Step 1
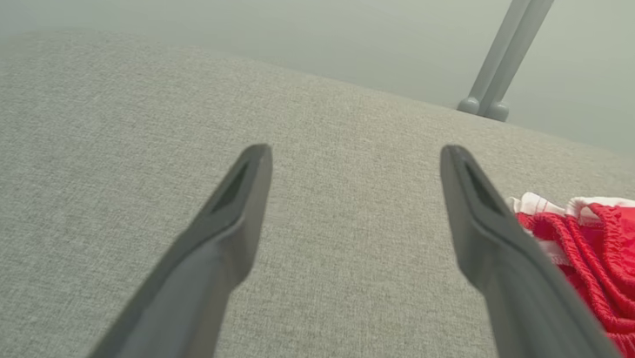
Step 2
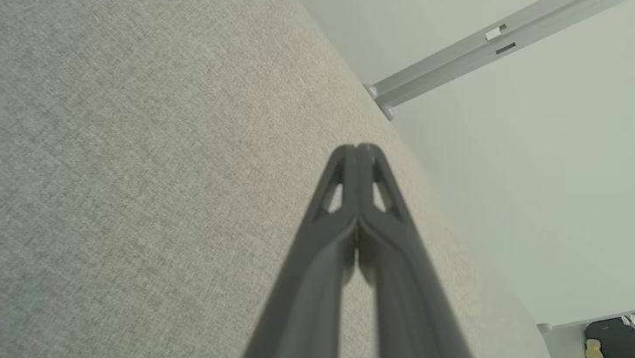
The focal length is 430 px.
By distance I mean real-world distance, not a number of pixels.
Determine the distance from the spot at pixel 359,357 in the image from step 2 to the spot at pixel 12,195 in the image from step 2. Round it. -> 20 centimetres
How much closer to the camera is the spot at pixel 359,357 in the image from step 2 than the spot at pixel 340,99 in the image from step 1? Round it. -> 15 centimetres
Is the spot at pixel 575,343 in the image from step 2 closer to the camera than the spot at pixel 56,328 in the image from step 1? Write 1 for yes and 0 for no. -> 0
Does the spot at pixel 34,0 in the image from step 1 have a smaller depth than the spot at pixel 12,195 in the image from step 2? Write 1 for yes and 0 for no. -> 0
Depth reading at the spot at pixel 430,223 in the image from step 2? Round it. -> 42 centimetres
